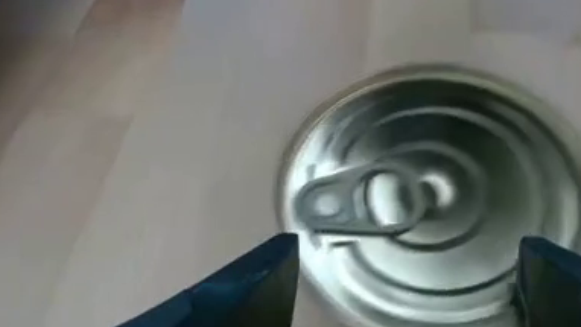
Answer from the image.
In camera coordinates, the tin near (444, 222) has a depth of 0.12m.
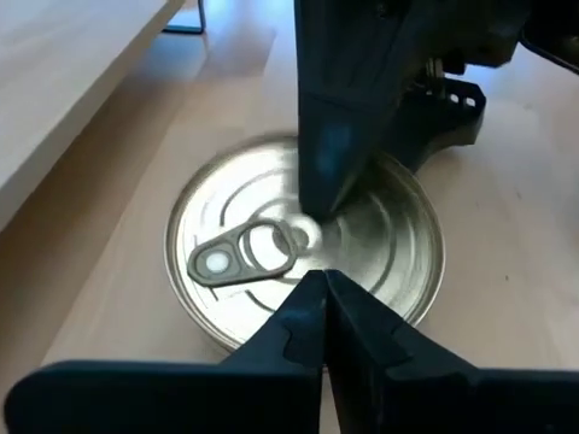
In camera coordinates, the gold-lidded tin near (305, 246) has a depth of 0.12m.
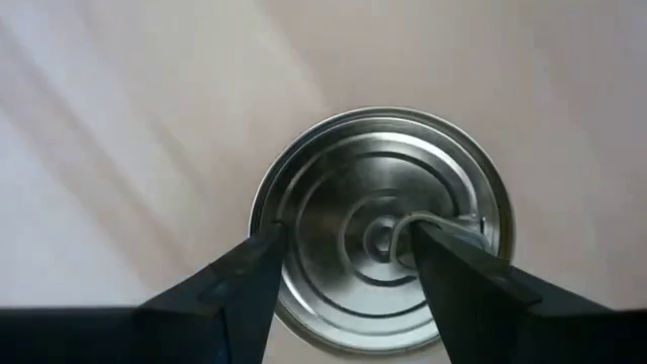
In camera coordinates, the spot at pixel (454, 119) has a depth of 0.15m.
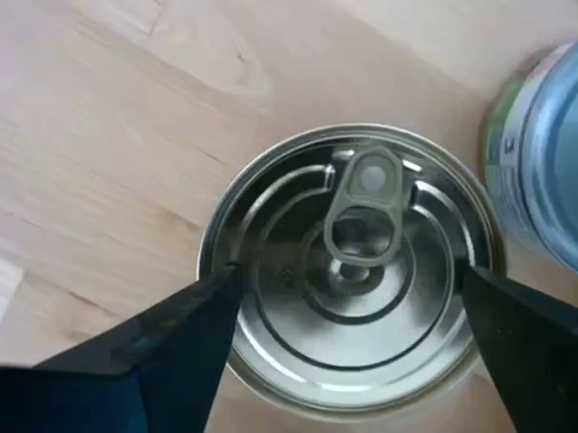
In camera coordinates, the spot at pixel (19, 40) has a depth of 0.16m.
